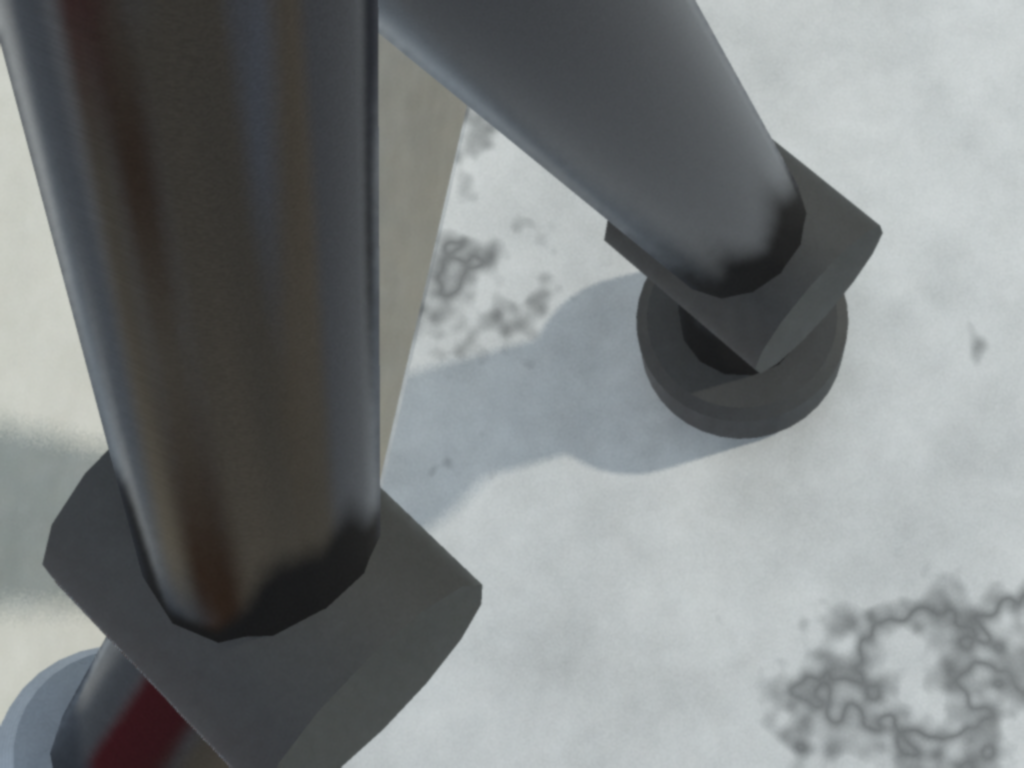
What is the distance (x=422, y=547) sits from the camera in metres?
0.298

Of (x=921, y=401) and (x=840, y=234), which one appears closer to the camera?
(x=840, y=234)

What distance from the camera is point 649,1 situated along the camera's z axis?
10.06 inches

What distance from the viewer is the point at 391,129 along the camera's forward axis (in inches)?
35.18

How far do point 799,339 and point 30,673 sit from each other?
11.26 inches

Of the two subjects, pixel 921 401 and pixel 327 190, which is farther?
pixel 921 401

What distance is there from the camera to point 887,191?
2.009 ft

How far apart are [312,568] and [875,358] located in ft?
1.217

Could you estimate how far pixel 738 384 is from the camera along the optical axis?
56.6 cm

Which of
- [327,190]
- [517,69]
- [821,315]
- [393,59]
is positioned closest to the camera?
[327,190]

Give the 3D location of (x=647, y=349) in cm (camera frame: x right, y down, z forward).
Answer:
(4.7, -1.2, 57.5)

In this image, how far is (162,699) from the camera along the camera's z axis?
0.307 metres

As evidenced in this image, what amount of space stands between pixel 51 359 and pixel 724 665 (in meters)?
0.253

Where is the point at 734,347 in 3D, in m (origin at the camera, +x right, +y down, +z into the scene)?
(0.065, -0.011, 0.482)

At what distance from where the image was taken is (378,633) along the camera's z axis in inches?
11.04

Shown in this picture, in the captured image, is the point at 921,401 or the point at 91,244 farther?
the point at 921,401

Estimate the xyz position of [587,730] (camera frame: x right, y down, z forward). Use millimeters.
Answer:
(26, 122, 578)

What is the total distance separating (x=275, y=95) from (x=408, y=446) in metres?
0.440

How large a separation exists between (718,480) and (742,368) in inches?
2.12

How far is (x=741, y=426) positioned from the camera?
1.882 feet

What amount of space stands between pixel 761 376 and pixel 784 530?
6.0 centimetres

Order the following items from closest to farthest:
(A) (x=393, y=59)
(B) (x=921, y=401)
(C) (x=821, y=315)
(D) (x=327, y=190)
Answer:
(D) (x=327, y=190) → (C) (x=821, y=315) → (B) (x=921, y=401) → (A) (x=393, y=59)

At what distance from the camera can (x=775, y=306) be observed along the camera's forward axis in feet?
1.517
